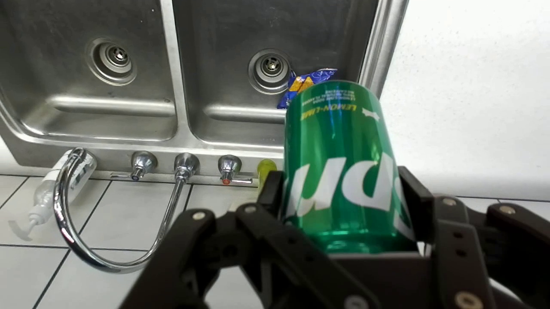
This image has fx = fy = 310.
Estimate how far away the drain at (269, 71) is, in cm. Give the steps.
Real size ~ 11.2 cm
Endpoints: (269, 49), (269, 93)
Size in the image = 93 - 49 = 44 px
Depth = focal length * real size / size in the image = 310 * 11.2 / 44 = 78.9 cm
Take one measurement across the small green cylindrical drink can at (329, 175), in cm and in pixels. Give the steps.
Real size ~ 5.1 cm
Endpoints: (285, 186), (394, 160)
Size in the image = sqrt((394 - 285)**2 + (186 - 160)**2) = 112 px
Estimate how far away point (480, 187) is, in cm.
81.9
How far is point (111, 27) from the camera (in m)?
0.694
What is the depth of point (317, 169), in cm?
13.7
